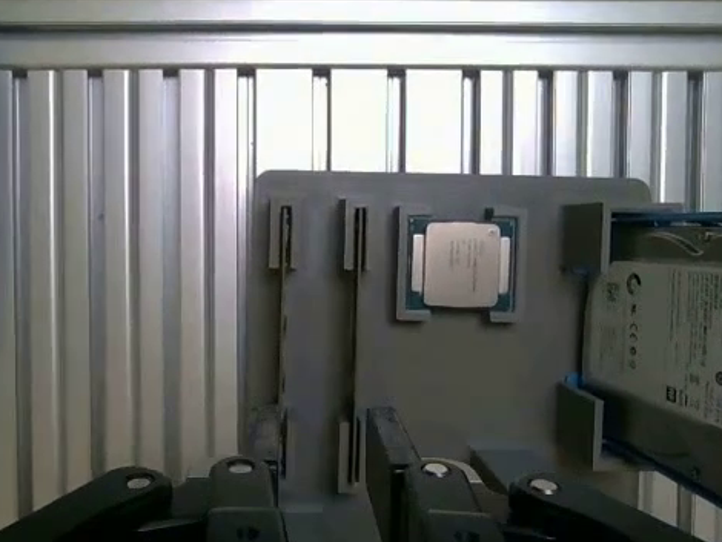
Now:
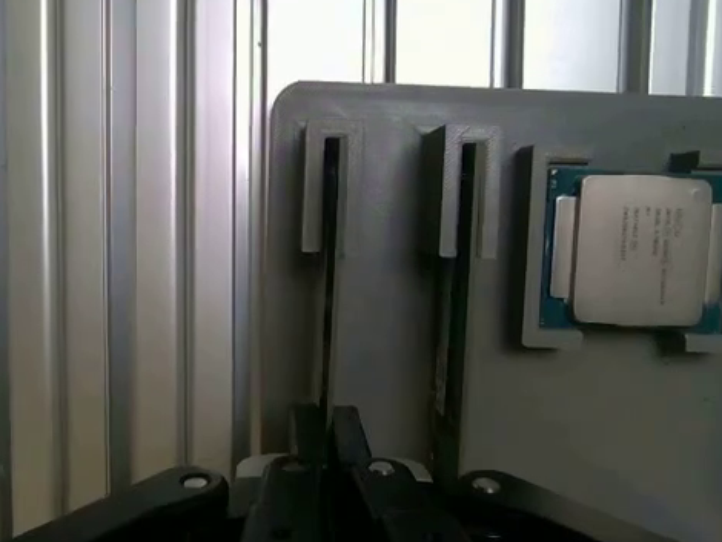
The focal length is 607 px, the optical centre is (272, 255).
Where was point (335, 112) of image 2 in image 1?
[288, 189]
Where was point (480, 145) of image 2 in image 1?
[362, 209]
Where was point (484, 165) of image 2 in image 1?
[366, 219]
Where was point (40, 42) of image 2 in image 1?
[124, 145]
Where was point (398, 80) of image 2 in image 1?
[332, 164]
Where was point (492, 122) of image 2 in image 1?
[377, 192]
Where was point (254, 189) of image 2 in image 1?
[247, 229]
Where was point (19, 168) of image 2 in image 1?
[111, 217]
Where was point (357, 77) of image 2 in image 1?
[306, 163]
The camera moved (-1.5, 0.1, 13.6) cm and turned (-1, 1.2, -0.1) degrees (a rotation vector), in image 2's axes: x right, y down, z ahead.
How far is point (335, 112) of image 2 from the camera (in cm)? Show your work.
Match in image 1: (288, 189)
Lens distortion: small
With the camera's turn undone = (288, 189) rotated by (1, -1.2, 0.1) degrees = (275, 178)
Disparity in y = 178 − 112 = 66 px
Pixels from centre = 178 − 255 = -77 px
Depth = (focal length × move down − pixels from centre × move ahead) ÷ disparity = (607 × 0.1 − (-77) × 13.6) ÷ 66 = (60.7 − (-1047.2)) ÷ 66 = 1107.9 ÷ 66 = 16.8 cm
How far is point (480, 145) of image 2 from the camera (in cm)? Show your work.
Match in image 1: (362, 209)
Lens distortion: small
With the camera's turn undone = (362, 209) rotated by (1, -1.2, 0.1) degrees = (349, 199)
Disparity in x = 349 − 480 = -131 px
Pixels from centre = 349 − 272 = 77 px
Depth = (focal length × move right − pixels from centre × move ahead) ÷ disparity = (607 × (-1.5) − 77 × 13.6) ÷ (-131) = (-910.5 − 1047.2) ÷ (-131) = -1957.7 ÷ (-131) = 14.9 cm
